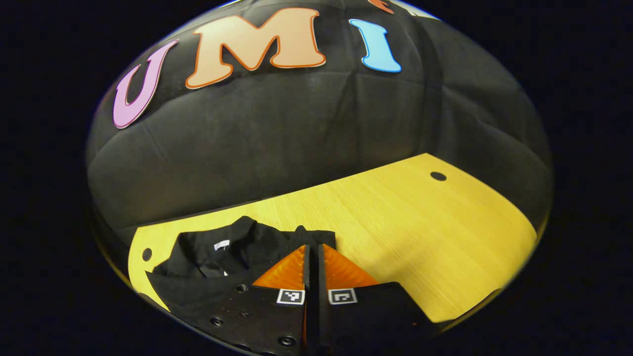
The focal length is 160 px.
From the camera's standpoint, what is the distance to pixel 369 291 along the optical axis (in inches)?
2.55

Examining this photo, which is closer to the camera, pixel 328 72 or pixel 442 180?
pixel 328 72

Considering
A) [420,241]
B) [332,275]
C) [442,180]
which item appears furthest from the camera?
[442,180]

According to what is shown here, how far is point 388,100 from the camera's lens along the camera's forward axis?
37.0 cm

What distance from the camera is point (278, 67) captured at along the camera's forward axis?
0.23 metres

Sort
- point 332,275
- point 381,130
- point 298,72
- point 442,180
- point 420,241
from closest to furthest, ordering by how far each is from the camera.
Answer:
point 332,275 → point 420,241 → point 298,72 → point 442,180 → point 381,130

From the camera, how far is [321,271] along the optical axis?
10.1 cm

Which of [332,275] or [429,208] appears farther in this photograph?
[429,208]

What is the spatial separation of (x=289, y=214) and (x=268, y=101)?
26.1cm

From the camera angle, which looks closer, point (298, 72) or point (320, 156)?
point (298, 72)

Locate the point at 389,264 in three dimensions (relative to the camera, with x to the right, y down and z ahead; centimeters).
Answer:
(10.6, 13.9, 17.6)

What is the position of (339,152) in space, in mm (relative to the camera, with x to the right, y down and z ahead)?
(62, -83, 406)

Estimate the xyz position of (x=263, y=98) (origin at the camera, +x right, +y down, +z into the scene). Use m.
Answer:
(-0.103, -0.181, 0.257)

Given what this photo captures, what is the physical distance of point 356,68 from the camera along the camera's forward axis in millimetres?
286

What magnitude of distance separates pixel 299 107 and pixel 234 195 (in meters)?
0.28

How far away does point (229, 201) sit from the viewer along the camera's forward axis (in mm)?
345

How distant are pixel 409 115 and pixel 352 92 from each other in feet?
0.84

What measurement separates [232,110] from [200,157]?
5.16 inches

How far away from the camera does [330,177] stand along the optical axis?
440mm

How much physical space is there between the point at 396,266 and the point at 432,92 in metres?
0.73

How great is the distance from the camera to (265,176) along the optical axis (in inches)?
14.07

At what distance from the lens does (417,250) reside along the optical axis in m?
0.18

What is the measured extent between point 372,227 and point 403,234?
0.06 m
